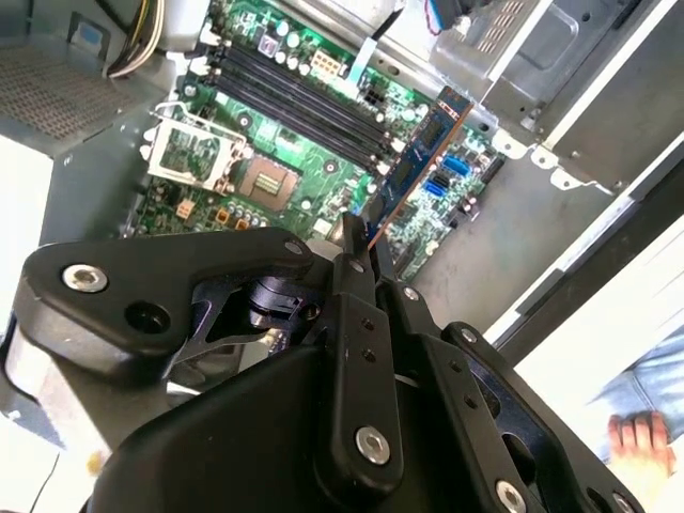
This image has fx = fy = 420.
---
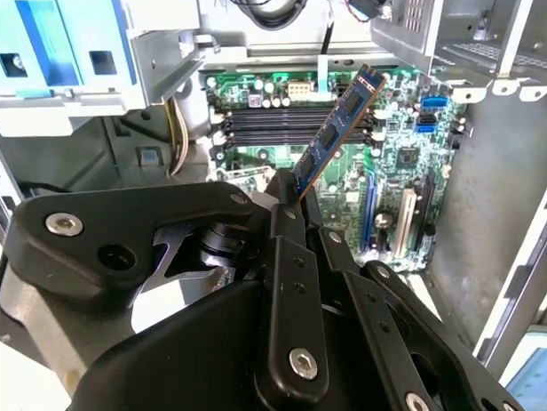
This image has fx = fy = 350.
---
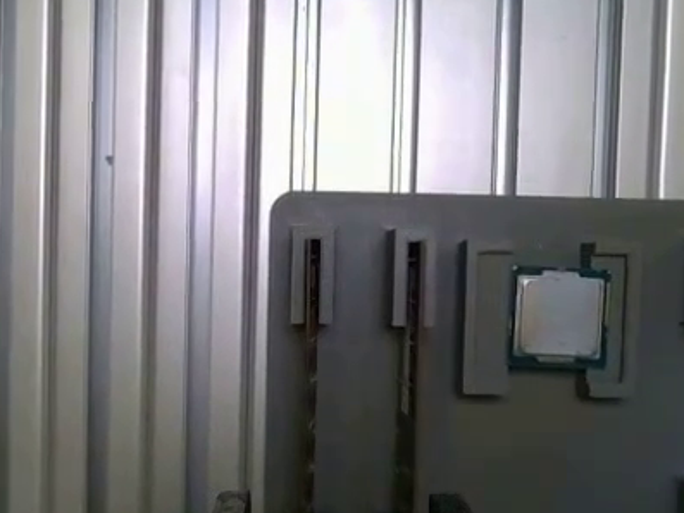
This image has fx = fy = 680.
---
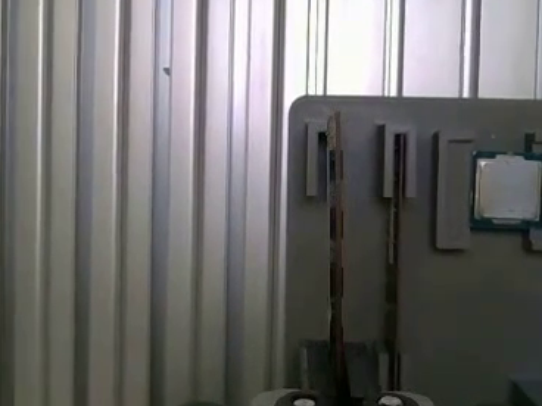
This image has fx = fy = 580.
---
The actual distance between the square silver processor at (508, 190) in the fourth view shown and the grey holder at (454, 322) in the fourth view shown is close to 73 millimeters.
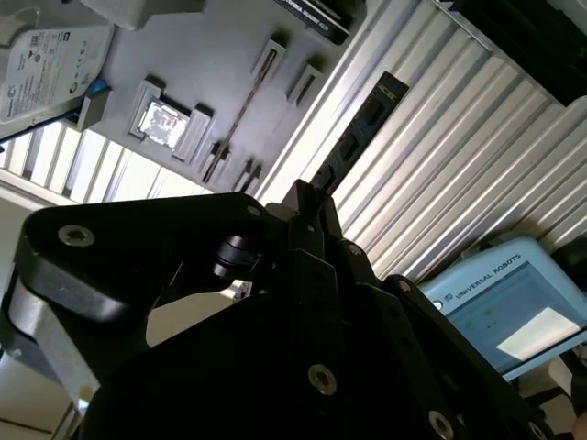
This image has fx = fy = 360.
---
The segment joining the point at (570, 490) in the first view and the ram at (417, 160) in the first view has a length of 99 millimeters.
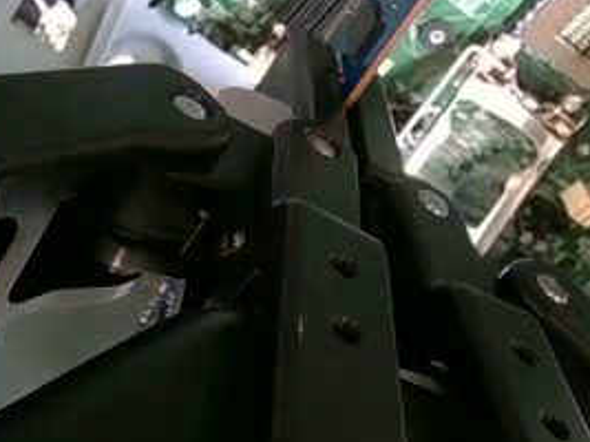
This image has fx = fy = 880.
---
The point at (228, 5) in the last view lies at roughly 286 millimeters from the camera.
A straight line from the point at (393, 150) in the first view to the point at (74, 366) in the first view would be 286 millimeters long.
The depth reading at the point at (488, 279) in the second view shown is 307 millimeters.
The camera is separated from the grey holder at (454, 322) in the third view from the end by 295 millimeters.
